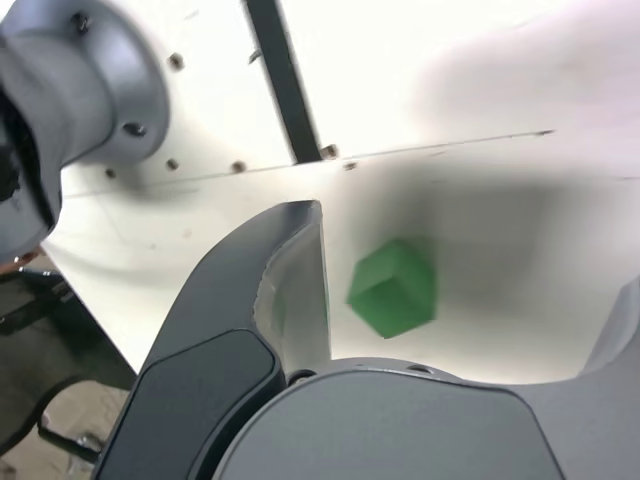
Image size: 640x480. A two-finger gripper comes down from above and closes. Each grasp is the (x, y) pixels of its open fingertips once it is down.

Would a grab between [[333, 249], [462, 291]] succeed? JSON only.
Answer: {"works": true}

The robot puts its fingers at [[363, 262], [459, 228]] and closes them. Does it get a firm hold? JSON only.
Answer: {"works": false, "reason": "finger_hits_object"}

